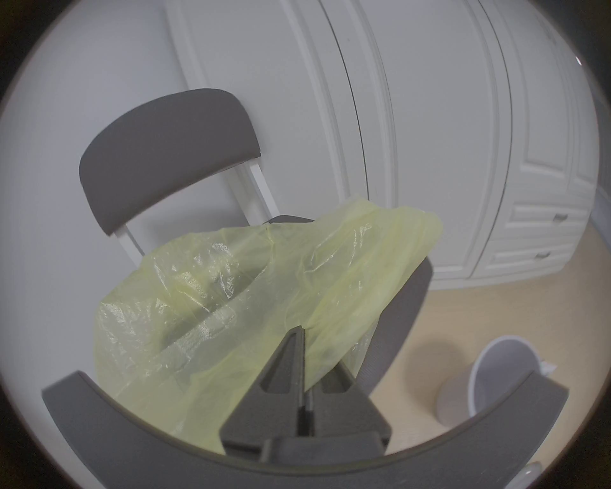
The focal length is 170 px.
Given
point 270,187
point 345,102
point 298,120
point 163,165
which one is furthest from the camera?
point 270,187

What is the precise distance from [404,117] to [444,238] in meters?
0.36

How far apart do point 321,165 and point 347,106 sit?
0.485 ft

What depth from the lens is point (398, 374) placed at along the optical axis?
382mm

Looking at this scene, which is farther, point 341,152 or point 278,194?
point 278,194

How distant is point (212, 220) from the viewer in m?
0.62

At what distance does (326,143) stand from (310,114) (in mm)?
74

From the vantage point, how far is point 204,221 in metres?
0.59

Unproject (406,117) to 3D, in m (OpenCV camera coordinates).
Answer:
(0.211, -0.265, 0.257)

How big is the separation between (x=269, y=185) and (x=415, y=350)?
695mm

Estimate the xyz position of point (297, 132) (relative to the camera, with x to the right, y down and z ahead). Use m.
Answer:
(-0.018, -0.260, 0.338)

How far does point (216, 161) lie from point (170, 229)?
13.90 inches

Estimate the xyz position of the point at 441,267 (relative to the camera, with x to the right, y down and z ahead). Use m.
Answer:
(0.479, 0.081, 0.474)

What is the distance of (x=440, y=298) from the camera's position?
1.716 ft

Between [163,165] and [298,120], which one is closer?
[163,165]

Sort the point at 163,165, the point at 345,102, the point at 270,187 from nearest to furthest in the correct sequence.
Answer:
the point at 163,165, the point at 345,102, the point at 270,187

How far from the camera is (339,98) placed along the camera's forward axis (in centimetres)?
27.0

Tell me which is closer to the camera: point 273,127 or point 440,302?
point 273,127

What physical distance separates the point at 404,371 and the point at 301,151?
0.69 m

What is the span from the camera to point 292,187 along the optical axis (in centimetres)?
43.5

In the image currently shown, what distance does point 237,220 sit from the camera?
73.8 cm

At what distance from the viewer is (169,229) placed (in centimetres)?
46.8

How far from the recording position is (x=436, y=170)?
0.30 meters
